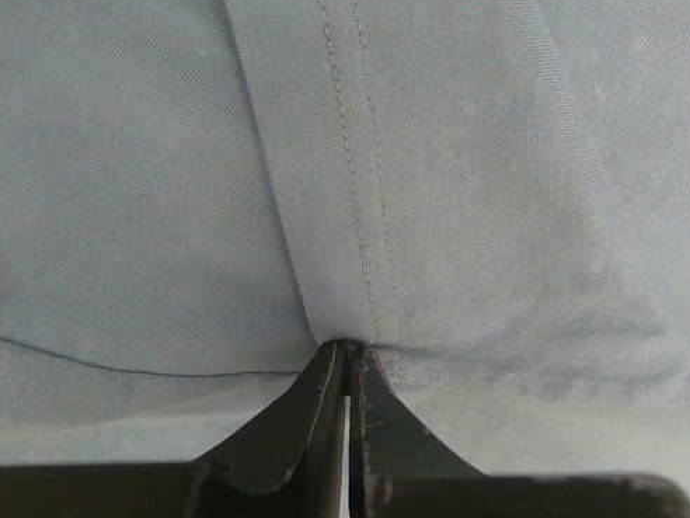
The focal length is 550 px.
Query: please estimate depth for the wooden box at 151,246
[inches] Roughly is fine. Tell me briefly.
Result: I can't find the wooden box in this picture.
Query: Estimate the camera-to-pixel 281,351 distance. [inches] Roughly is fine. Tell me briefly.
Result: Roughly 6 inches from the viewpoint.
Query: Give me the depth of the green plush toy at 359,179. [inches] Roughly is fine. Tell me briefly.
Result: This photo doesn't show any green plush toy.
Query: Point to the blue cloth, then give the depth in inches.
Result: 342,205, 5 inches
